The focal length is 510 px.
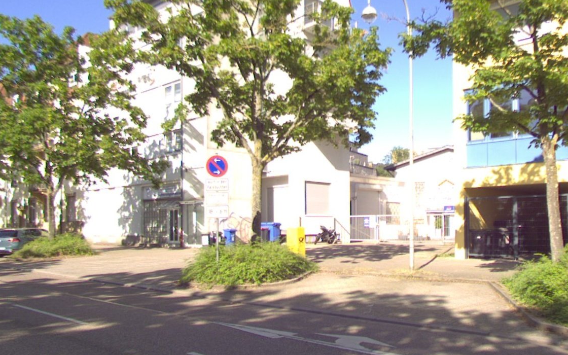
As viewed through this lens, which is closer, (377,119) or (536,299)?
(536,299)

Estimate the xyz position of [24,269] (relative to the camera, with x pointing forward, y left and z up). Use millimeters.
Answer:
(20807, 10148, -3546)

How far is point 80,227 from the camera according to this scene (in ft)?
129

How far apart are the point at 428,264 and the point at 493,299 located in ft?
21.3

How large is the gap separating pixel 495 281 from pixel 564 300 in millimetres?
4484

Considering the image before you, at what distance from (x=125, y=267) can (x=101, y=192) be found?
737 inches

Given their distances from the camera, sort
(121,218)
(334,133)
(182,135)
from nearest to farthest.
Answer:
(334,133)
(182,135)
(121,218)

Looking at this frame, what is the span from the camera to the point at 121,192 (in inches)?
1389

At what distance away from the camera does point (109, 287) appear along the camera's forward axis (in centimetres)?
1420

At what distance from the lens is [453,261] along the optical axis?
1694 centimetres

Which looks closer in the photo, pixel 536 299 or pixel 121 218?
pixel 536 299

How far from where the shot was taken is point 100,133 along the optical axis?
27305mm

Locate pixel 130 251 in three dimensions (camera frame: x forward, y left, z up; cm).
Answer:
(3025, 889, -420)

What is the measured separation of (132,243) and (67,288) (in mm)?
20491

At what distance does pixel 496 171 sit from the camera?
16689mm

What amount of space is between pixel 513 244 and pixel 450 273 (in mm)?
3769

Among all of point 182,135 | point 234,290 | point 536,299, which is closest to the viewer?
point 536,299

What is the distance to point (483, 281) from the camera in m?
12.1

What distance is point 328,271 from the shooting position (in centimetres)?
1564

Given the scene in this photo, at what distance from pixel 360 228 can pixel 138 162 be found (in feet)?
56.9

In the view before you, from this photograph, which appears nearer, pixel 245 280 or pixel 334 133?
pixel 245 280

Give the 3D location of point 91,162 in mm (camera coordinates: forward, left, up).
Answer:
(23790, 8612, 622)

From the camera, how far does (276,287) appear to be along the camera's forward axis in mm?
12736
